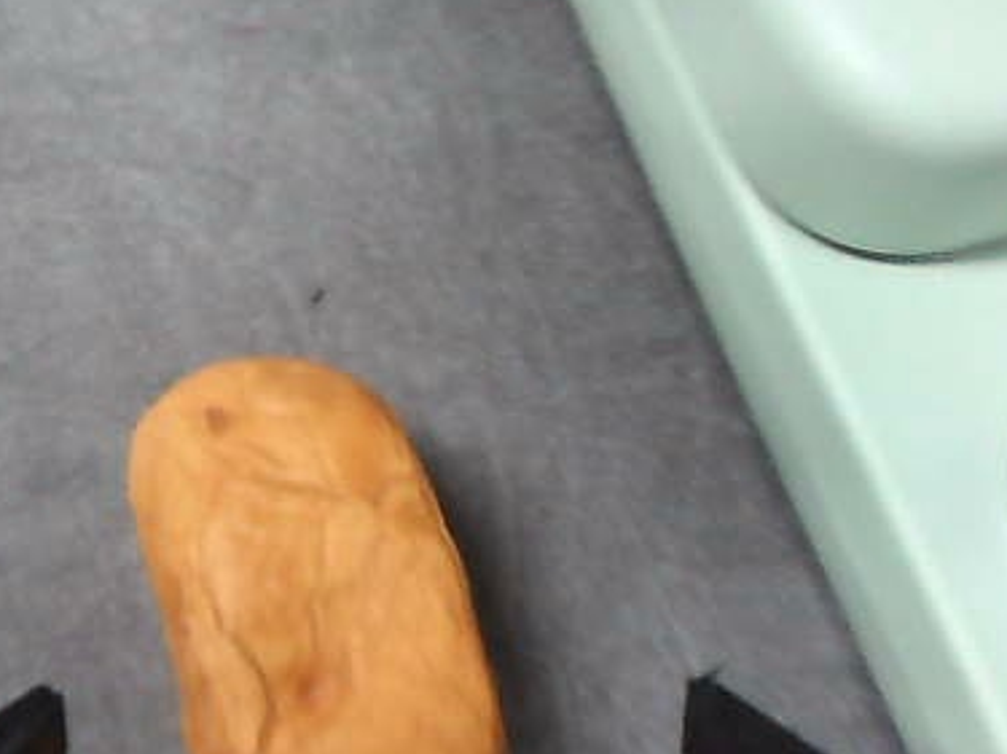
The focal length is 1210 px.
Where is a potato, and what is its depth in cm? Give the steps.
Location: (318, 642)
Endpoints: (175, 673), (474, 607)
Span in the image = √((474 - 175)² + (673 - 607)²) = 306 px
Real span ≈ 4.5 cm
Distance = focal length × real span / span in the image = 1210 × 4.5 / 306 = 17.8 cm
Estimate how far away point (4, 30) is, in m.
0.27
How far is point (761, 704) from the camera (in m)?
0.22
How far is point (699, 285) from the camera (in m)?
0.22
